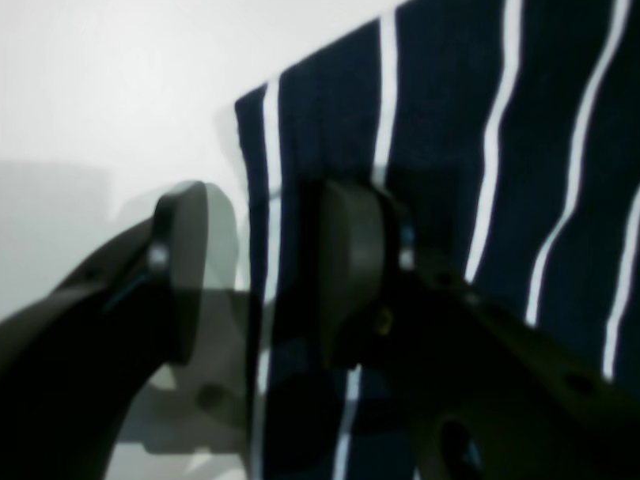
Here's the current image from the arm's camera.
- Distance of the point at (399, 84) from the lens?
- approximately 13cm
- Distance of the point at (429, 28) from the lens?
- approximately 13cm
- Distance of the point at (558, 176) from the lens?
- approximately 15cm
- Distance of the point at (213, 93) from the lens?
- approximately 12cm
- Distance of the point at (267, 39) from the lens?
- approximately 12cm
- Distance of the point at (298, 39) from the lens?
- approximately 12cm
